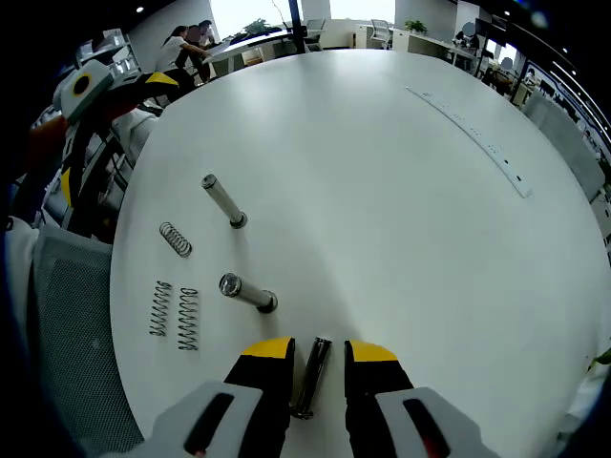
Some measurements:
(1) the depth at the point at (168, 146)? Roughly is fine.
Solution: 27 cm
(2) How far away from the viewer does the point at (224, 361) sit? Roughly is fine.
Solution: 13 cm
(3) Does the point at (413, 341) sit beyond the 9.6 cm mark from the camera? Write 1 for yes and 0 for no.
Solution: 1
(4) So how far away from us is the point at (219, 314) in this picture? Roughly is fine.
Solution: 14 cm
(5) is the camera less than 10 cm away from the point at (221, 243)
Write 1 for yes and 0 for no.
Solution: 0
